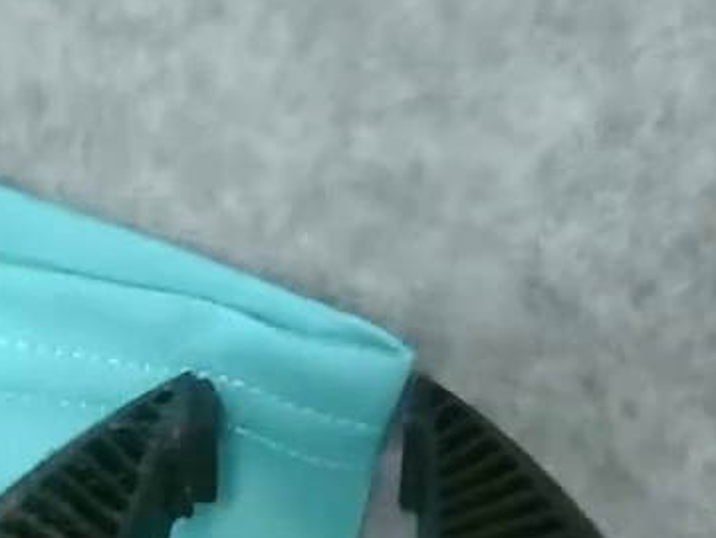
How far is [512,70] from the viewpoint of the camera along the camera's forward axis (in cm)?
11.4

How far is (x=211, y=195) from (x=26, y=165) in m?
0.02

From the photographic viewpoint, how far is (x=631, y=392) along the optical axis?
0.415 ft

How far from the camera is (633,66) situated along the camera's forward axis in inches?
4.53

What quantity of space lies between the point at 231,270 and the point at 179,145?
0.02 meters

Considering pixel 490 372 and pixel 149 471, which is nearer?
pixel 149 471

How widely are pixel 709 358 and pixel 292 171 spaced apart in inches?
2.42

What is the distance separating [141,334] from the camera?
114 mm

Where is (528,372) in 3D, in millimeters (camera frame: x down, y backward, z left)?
(14, -124, -23)

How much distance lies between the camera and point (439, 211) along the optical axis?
117 millimetres

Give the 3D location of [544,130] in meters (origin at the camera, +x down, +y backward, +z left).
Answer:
(-0.017, -0.116, -0.023)

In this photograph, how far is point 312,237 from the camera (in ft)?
0.38

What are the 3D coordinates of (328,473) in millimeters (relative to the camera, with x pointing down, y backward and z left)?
(28, -123, 4)

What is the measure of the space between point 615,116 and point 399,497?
0.06 m

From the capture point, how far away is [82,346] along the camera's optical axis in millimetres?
115

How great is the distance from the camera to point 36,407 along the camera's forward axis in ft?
0.39

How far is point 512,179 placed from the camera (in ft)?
0.38

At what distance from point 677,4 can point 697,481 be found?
0.211 ft

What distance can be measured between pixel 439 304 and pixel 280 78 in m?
0.04
